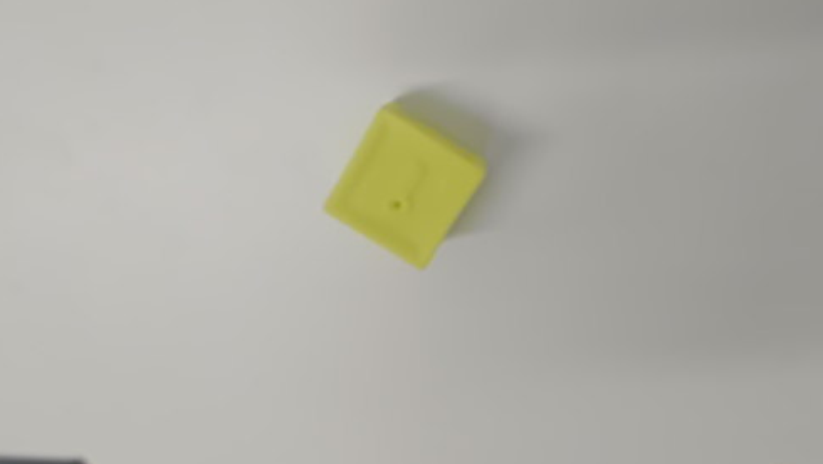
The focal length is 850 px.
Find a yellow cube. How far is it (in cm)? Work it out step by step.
Position in the image: (410, 180)
Edges: (372, 240), (438, 133)
Span in pixels = sqrt((438 - 372)^2 + (240 - 133)^2) = 126 px
Real span: about 5.6 cm
Distance from the camera = focal length * real span / span in pixels = 850 * 5.6 / 126 = 37.8 cm
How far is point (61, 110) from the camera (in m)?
0.420
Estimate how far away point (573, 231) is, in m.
0.429
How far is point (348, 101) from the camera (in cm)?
41.6
